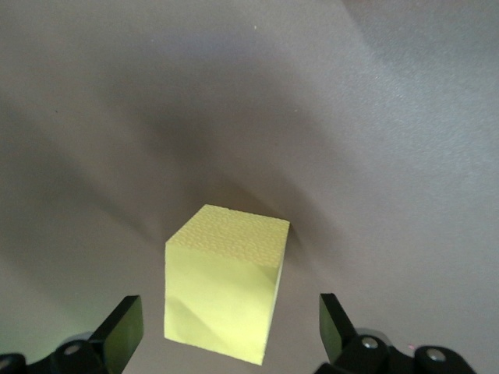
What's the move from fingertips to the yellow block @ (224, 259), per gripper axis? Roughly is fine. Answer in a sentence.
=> To bring the fingertips to the yellow block, the gripper must move 0 inches to the left, 1 inch up and 0 inches back.
